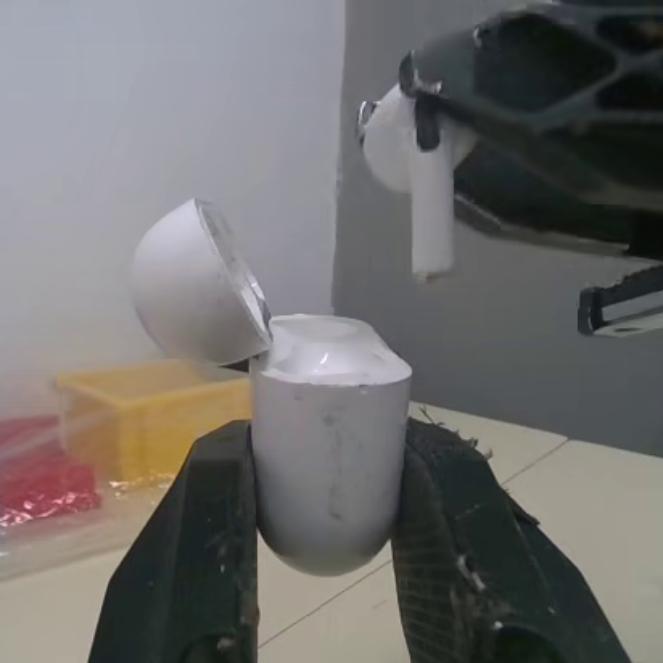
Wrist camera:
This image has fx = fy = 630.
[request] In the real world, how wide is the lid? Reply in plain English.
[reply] Close to 0.015 m.
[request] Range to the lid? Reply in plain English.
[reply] Around 0.074 m.
